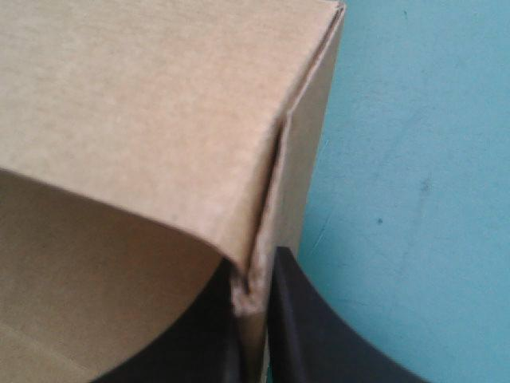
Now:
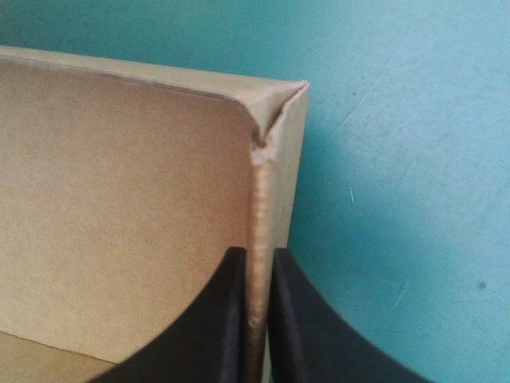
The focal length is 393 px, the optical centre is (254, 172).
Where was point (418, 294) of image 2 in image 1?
[335, 232]
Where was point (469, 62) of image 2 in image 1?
[360, 78]
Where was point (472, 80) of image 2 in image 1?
[362, 89]
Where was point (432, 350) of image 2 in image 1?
[347, 275]
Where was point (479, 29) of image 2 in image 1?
[364, 59]
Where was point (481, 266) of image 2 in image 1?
[378, 207]
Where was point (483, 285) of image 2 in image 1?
[380, 220]
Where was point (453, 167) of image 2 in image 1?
[354, 142]
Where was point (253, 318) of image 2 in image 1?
moved
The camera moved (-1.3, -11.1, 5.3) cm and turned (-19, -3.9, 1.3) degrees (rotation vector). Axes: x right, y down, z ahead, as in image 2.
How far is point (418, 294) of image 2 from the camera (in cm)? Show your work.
In image 1: (335, 232)
Lens distortion: small
Without the rotation = (335, 232) rotated by (19, 3.9, -1.3) degrees = (364, 98)
Disparity in y = 98 − 294 = -196 px
Pixels from centre = 98 − 172 = -74 px
Depth = (focal length × move down − pixels from centre × move ahead) ÷ disparity = (393 × (-11.1) − (-74) × 5.3) ÷ (-196) = (-4362.3 − (-392.2)) ÷ (-196) = -3970.1 ÷ (-196) = 20.3 cm
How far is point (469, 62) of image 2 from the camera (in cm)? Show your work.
In image 1: (360, 78)
Lens distortion: small
Without the rotation = (360, 78) rotated by (19, 3.9, -1.3) degrees = (404, -86)
Disparity in y = -86 − 62 = -148 px
Pixels from centre = -86 − 172 = -258 px
Depth = (focal length × move down − pixels from centre × move ahead) ÷ disparity = (393 × (-11.1) − (-258) × 5.3) ÷ (-148) = (-4362.3 − (-1367.4)) ÷ (-148) = -2994.9 ÷ (-148) = 20.2 cm
